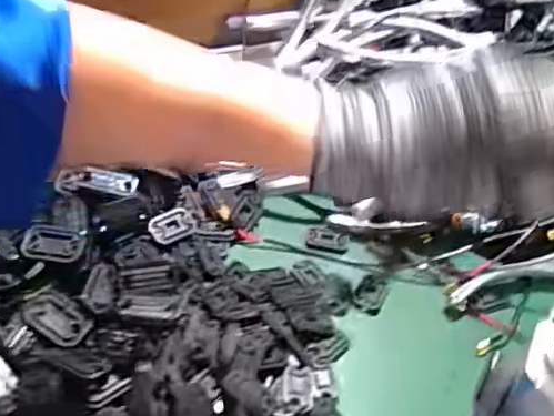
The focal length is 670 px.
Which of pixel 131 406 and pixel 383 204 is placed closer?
pixel 383 204

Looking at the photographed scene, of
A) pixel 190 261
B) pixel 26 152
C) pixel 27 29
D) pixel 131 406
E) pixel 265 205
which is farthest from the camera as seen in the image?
pixel 265 205

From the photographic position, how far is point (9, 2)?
11.18 inches

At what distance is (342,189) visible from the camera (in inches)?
12.80

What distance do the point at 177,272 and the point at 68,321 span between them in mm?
84

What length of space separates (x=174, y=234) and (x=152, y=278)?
64 millimetres

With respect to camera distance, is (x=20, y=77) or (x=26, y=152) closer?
(x=20, y=77)

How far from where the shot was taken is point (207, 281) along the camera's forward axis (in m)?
0.482

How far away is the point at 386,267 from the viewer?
54.9 centimetres

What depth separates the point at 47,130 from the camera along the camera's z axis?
310mm

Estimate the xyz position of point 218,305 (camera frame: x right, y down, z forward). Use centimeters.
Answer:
(-4.2, 6.9, 46.5)

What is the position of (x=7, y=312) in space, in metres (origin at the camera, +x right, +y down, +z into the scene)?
(-0.176, 0.068, 0.427)

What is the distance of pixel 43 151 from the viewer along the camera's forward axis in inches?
12.72

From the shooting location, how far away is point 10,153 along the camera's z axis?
12.68 inches

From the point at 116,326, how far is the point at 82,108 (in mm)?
178

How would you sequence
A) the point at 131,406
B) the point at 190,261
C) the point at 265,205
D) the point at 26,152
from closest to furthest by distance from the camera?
1. the point at 26,152
2. the point at 131,406
3. the point at 190,261
4. the point at 265,205

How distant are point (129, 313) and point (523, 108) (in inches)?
10.67

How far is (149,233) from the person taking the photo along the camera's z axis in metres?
0.504

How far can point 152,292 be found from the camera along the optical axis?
1.480 ft

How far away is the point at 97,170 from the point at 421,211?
0.889 ft

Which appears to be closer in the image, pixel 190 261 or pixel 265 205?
pixel 190 261

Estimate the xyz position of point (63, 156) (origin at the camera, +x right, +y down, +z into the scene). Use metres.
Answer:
(-0.104, -0.024, 0.330)
